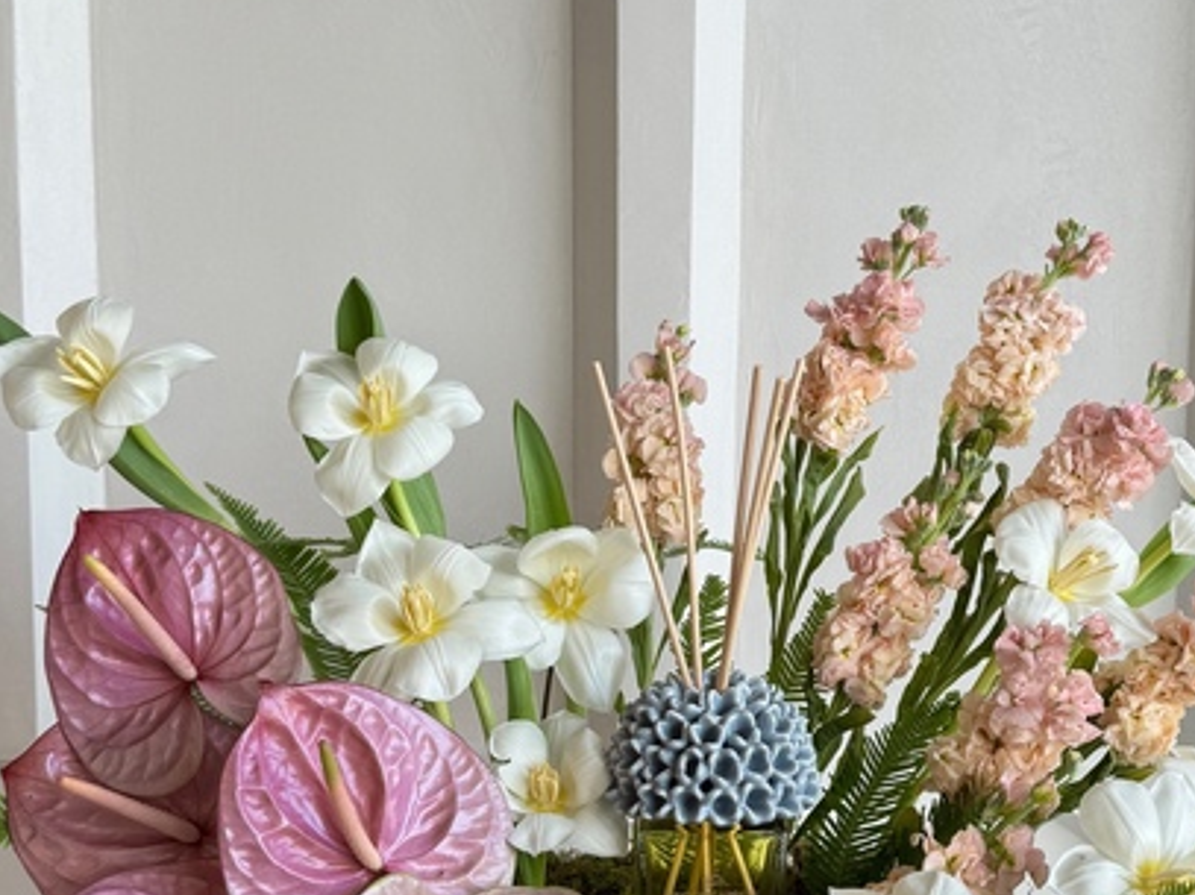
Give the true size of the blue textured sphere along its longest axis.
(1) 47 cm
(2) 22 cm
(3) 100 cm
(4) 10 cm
4
